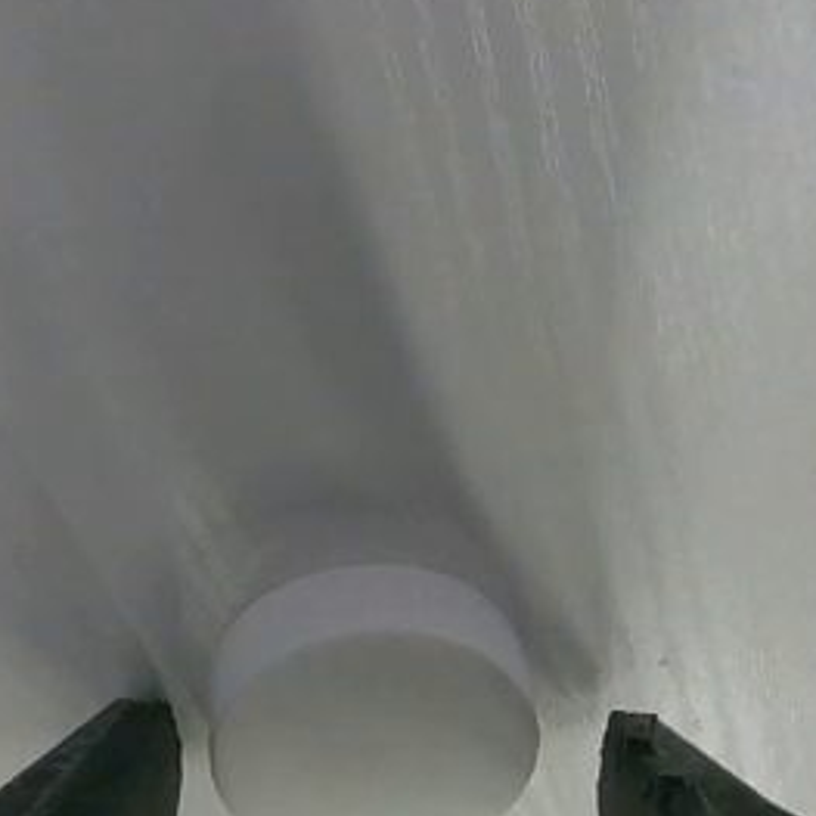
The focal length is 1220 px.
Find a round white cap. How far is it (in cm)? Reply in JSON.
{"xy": [370, 712], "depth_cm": 13.4}
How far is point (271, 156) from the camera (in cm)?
11.0
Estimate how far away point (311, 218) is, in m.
0.114
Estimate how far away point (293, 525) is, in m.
0.134
